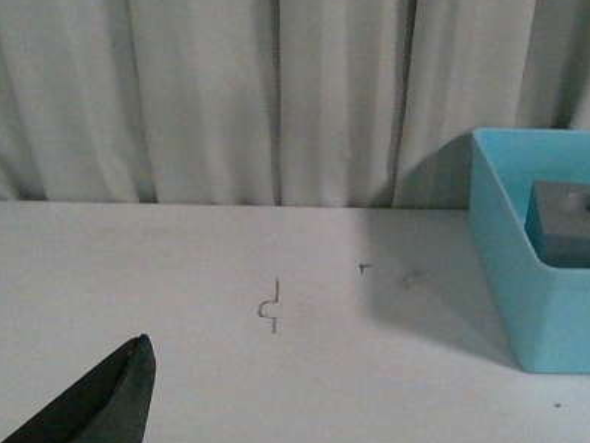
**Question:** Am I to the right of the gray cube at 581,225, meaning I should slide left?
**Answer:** No

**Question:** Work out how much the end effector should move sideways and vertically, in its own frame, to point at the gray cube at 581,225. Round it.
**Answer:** 19 cm right, 17 cm down

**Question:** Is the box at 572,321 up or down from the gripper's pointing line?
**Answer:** Down

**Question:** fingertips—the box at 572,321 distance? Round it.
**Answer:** 35 cm

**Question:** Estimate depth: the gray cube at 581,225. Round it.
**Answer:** 48 cm

